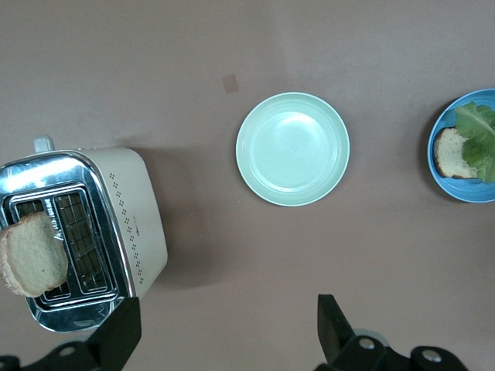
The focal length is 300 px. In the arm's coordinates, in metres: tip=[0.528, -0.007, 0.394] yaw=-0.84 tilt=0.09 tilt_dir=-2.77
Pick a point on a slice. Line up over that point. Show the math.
Slice: at (33, 256)
Spot straight below the gripper: (251, 186)
Offset right in the picture ≈ -0.275 m
Offset up in the picture ≈ -0.056 m
Picture right, in the arm's axes = (cos(yaw), sin(yaw)) = (cos(-0.84), sin(-0.84)) = (0.667, -0.745)
Picture up, in the arm's axes = (-sin(yaw), cos(yaw)) = (0.745, 0.667)
Move = offset right · picture right + offset up · picture up = -0.275 · (0.667, -0.745) + (-0.056) · (0.745, 0.667) = (-0.225, 0.168) m
Goal = tip + move = (0.528, -0.007) + (-0.225, 0.168) = (0.303, 0.161) m
Distance to move = √((-0.225)² + 0.168²) = 0.281 m
Lined up to begin with (within 0.02 m)? 0.281 ≥ 0.02, so no
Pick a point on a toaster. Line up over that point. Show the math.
Toaster: at (95, 193)
Spot straight below the gripper: (251, 186)
Offset right in the picture ≈ -0.194 m
Offset up in the picture ≈ 0.021 m, after correcting for the viewing angle (in raw pixels, the point is below the landing spot)
Picture right, in the arm's axes = (cos(yaw), sin(yaw)) = (cos(-0.84), sin(-0.84)) = (0.667, -0.745)
Picture up, in the arm's axes = (-sin(yaw), cos(yaw)) = (0.745, 0.667)
Move = offset right · picture right + offset up · picture up = -0.194 · (0.667, -0.745) + 0.021 · (0.745, 0.667) = (-0.114, 0.159) m
Goal = tip + move = (0.528, -0.007) + (-0.114, 0.159) = (0.414, 0.152) m
Distance to move = √((-0.114)² + 0.159²) = 0.196 m
Lined up to begin with (within 0.02 m)? 0.196 ≥ 0.02, so no
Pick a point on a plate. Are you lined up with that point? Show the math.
Plate: at (292, 138)
Spot straight below the gripper: (251, 186)
Offset right in the picture ≈ 0.076 m
Offset up in the picture ≈ 0.083 m
Picture right, in the arm's axes = (cos(yaw), sin(yaw)) = (cos(-0.84), sin(-0.84)) = (0.667, -0.745)
Picture up, in the arm's axes = (-sin(yaw), cos(yaw)) = (0.745, 0.667)
Move = offset right · picture right + offset up · picture up = 0.076 · (0.667, -0.745) + 0.083 · (0.745, 0.667) = (0.113, -0.001) m
Goal = tip + move = (0.528, -0.007) + (0.113, -0.001) = (0.641, -0.008) m
Distance to move = √(0.113² + (-0.001)²) = 0.113 m
Lined up (within 0.02 m)? 0.113 ≥ 0.02, so no
